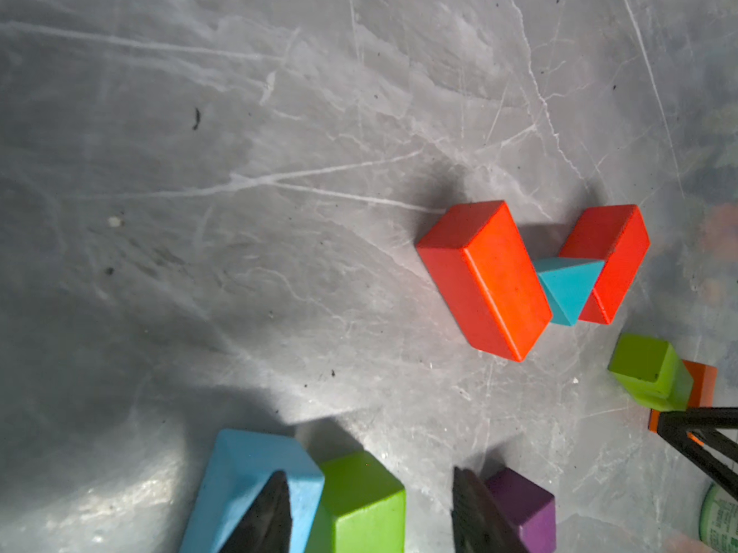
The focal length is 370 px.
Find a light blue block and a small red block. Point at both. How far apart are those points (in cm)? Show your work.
Light blue block: pixel (249, 457), depth ~ 11.0 cm
Small red block: pixel (472, 250), depth ~ 14.0 cm
Offset in the image plane ~ 9.4 cm
Depth offset = 14.0 - 11.0 = 3.0 cm
Distance = sqrt(offset in the image plane**2 + depth offset**2) = sqrt(9.4**2 + 3.0**2) = 9.9 cm
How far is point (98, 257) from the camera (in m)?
0.102
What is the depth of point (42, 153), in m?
0.095
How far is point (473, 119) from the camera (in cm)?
17.4
